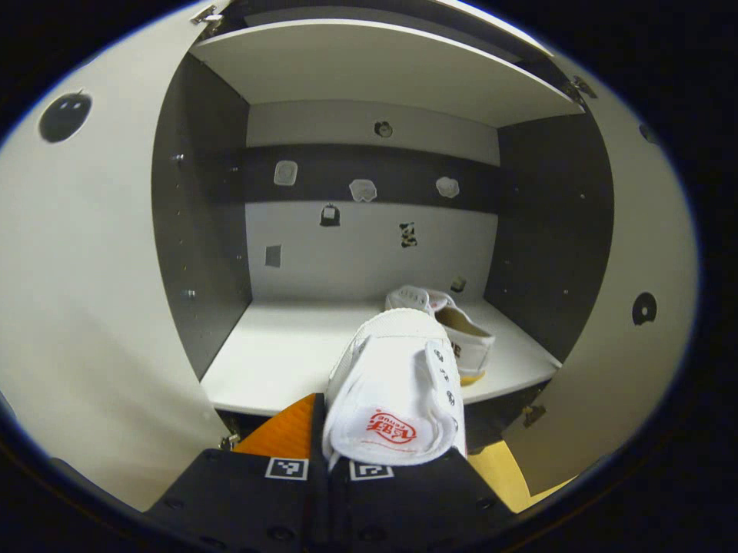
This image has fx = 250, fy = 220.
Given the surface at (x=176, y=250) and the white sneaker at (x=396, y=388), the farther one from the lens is the surface at (x=176, y=250).
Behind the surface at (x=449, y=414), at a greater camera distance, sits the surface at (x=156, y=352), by 0.028 meters.
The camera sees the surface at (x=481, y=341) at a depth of 0.235 meters.
